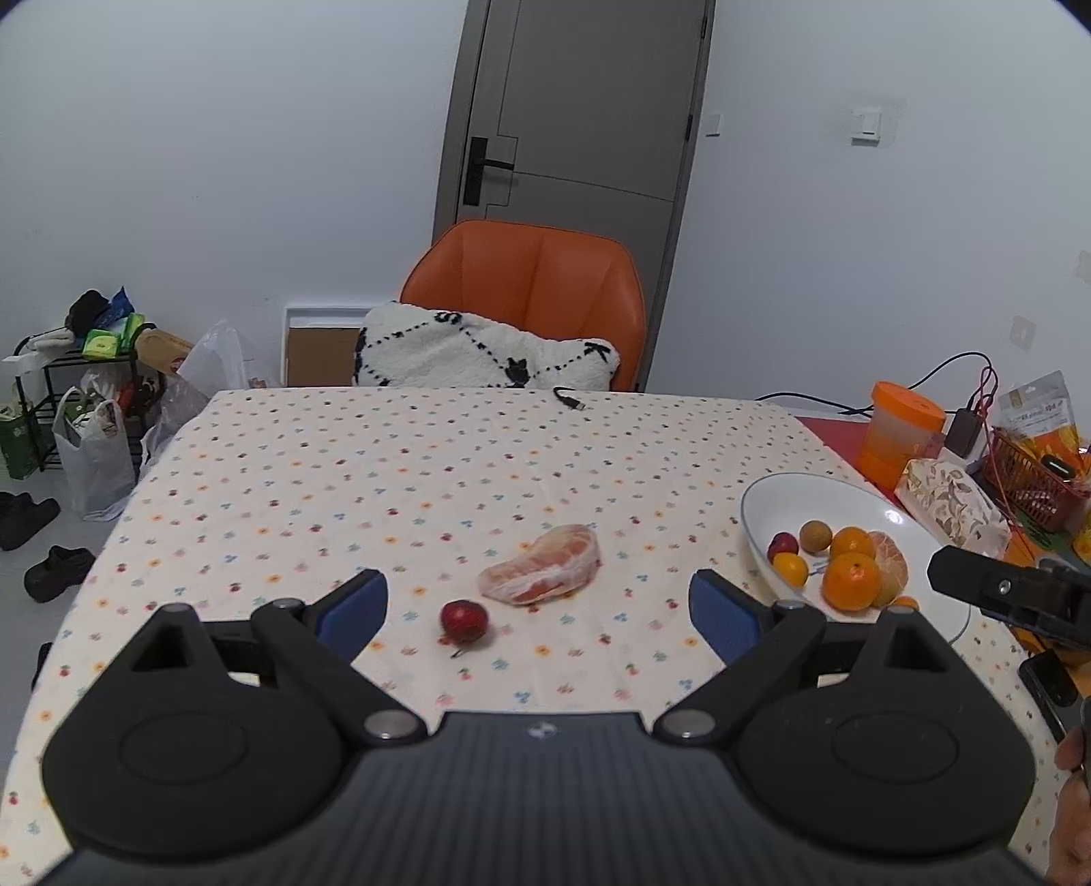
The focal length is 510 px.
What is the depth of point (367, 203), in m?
1.411
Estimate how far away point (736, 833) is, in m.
0.039
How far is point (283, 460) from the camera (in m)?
0.371
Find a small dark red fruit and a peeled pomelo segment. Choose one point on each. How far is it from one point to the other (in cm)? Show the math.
Small dark red fruit: pixel (464, 619), depth ≈ 24.1 cm
Peeled pomelo segment: pixel (562, 561), depth ≈ 29.3 cm
Offset across the image ≈ 5.4 cm
Depth offset = 29.3 - 24.1 = 5.2 cm
Straight-line distance = sqrt(offset across the image^2 + depth offset^2) = sqrt(5.4^2 + 5.2^2) = 7.5 cm
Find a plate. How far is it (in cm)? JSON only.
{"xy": [778, 503], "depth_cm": 37.6}
